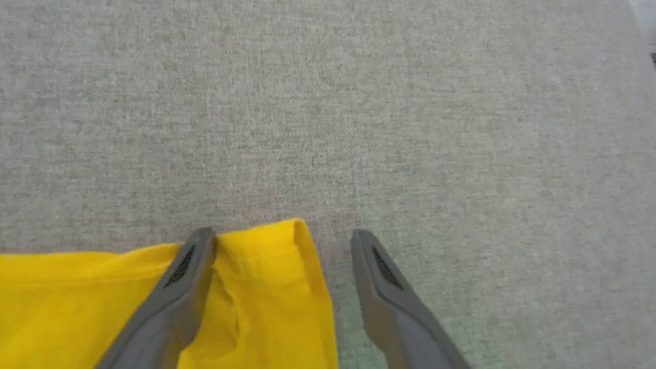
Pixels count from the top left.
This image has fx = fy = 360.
Find the distance between point (284, 40) and the camera.
[A] 12.0 centimetres
[B] 39.9 centimetres
[C] 21.9 centimetres
Answer: A
Work out which of point (65, 116) and point (517, 322) is closer to the camera.
[A] point (517, 322)
[B] point (65, 116)
Answer: B
Which sits further from the lens, point (473, 215) or point (23, 85)?
[A] point (23, 85)
[B] point (473, 215)
Answer: B
How far would I have to move to get from point (517, 322) to point (375, 82) in a straight line?
[A] 5.9 centimetres
[B] 9.1 centimetres
[C] 13.9 centimetres
[D] 3.9 centimetres
Answer: B
Find the distance between point (375, 82) and the camera.
[A] 6.4 centimetres
[B] 3.2 centimetres
[C] 1.6 centimetres
[D] 12.6 centimetres
Answer: D
Roughly how far is point (473, 215) from point (65, 116) in the actual scene?
[A] 6.1 centimetres
[B] 12.9 centimetres
[C] 2.9 centimetres
Answer: B
